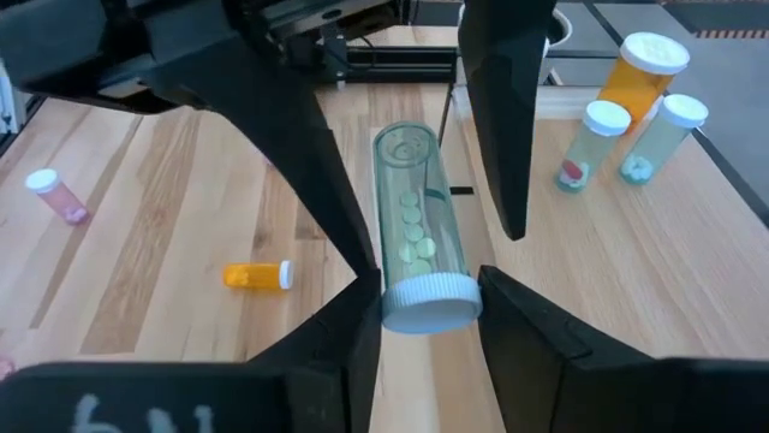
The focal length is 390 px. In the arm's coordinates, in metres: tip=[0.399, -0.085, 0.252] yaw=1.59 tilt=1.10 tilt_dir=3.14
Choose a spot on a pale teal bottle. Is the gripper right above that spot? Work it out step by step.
Pale teal bottle: pixel (413, 217)
Going straight down, the gripper lands at: (427, 283)
Offset right in the image ~ -0.004 m
Offset up in the image ~ 0.017 m
Image right, in the arm's axes = (cos(yaw), sin(yaw)) = (cos(1.59), sin(1.59)) = (-0.019, 1.000)
Image up, in the arm's axes = (-sin(yaw), cos(yaw)) = (-1.000, -0.019)
Move = offset right * image right + offset up * image up = -0.004 * (-0.019, 1.000) + 0.017 * (-1.000, -0.019) = (-0.017, -0.004) m
Target = tip + move = (0.399, -0.085) + (-0.017, -0.004) = (0.382, -0.089) m
Length of the move = sqrt((-0.017)**2 + (-0.004)**2) = 0.017 m
Lined up (within 0.02 m)? 0.017 < 0.02, so yes
